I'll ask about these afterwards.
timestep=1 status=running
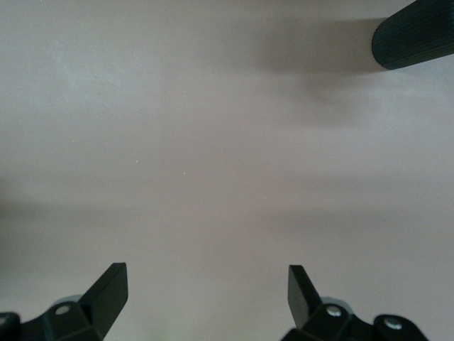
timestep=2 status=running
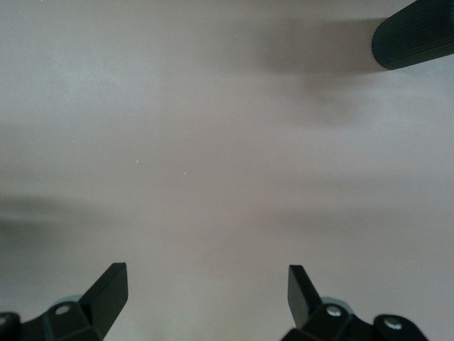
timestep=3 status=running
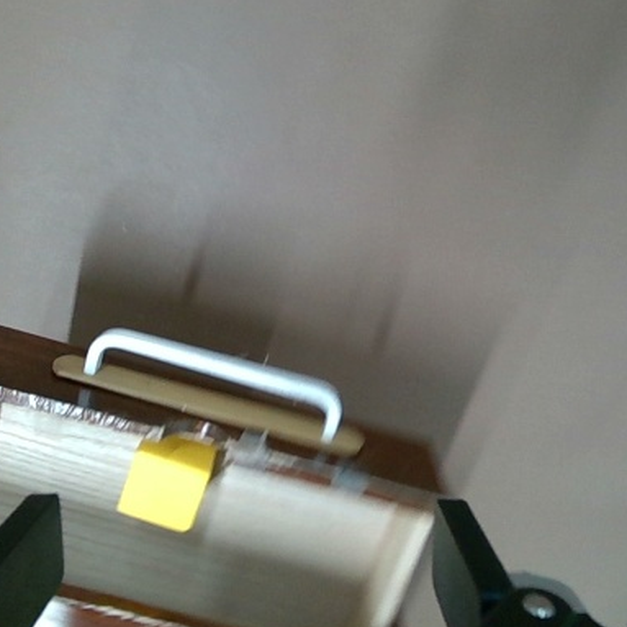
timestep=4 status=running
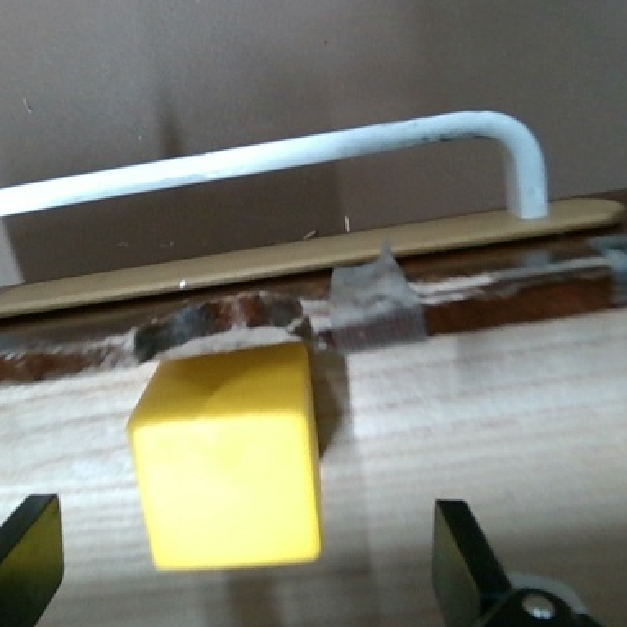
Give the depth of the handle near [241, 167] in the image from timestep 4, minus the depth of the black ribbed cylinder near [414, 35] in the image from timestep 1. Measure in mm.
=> -236 mm
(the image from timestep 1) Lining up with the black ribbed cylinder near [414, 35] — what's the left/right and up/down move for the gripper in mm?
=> 284 mm right, 229 mm up
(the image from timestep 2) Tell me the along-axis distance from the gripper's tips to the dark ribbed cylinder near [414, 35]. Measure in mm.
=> roughly 259 mm
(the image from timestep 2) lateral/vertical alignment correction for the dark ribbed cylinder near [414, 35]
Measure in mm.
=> 284 mm right, 229 mm up
